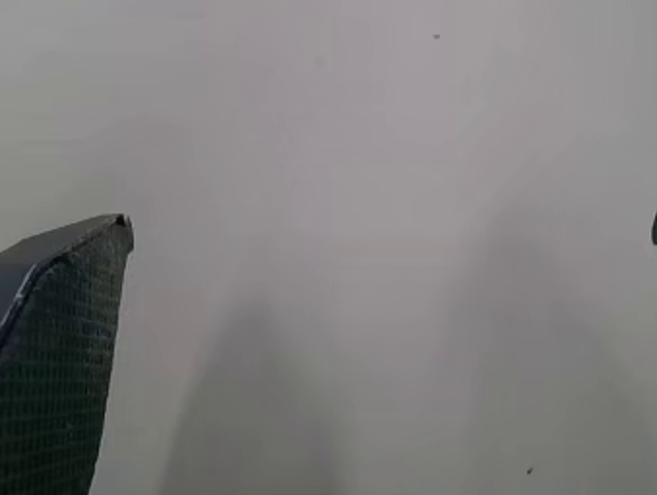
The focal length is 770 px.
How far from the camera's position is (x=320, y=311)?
0.13 metres

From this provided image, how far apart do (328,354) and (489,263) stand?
3.2cm

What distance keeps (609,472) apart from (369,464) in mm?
34

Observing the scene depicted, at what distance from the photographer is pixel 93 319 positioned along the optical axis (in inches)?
3.32

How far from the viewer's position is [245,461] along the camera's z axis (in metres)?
0.12

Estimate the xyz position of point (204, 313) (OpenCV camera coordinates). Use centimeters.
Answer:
(-2.1, 1.1, 12.9)

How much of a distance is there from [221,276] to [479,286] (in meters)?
0.04

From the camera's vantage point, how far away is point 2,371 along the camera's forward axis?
6.4 cm

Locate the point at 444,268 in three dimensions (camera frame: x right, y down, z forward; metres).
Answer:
(0.020, 0.004, 0.133)

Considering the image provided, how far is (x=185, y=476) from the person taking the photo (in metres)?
0.11

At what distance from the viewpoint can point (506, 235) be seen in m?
0.14

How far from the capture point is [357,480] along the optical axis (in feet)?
0.37

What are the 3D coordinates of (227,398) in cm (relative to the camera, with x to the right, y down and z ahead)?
(-1.6, 2.3, 12.1)

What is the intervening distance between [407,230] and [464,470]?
4.3cm

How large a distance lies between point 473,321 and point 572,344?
0.62 inches

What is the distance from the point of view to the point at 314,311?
13.0 centimetres

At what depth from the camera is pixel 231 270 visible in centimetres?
13.4

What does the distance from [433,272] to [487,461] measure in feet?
0.11
